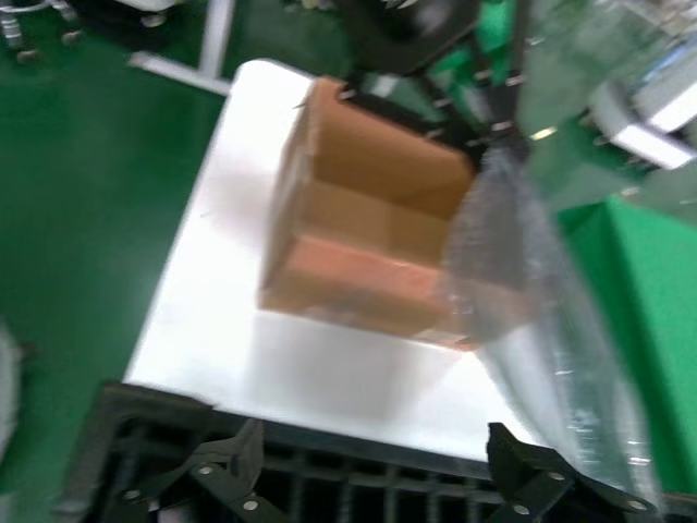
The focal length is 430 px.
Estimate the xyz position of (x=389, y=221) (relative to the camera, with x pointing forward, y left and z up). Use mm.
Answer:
(667, -60, 66)

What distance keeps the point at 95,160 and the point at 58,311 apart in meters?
0.496

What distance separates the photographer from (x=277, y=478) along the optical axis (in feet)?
1.084

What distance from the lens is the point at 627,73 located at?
3818 millimetres

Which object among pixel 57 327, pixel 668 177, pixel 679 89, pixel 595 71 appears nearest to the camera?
pixel 57 327

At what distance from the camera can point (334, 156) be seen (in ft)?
1.993

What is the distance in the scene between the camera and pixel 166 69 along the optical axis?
1.551 m

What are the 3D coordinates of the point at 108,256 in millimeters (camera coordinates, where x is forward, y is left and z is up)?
(1173, 671, 21)

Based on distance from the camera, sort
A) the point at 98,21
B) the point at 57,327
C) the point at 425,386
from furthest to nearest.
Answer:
the point at 98,21
the point at 57,327
the point at 425,386

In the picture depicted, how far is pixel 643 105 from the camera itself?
265.6 centimetres

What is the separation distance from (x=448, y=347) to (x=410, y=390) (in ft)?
0.297

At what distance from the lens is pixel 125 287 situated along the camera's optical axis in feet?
3.780

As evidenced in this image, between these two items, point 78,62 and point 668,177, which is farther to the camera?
point 668,177

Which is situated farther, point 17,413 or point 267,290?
point 17,413

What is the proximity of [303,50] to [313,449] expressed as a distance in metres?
2.076

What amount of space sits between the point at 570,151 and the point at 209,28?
2179 mm

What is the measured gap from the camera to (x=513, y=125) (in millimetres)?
219

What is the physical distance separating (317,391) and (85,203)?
1.075m

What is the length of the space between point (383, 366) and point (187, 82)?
4.828 feet

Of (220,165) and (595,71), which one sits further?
(595,71)

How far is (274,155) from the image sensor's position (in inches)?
25.27

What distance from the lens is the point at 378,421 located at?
0.502 metres

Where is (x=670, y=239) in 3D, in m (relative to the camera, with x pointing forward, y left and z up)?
(1.064, -0.806, 0.063)
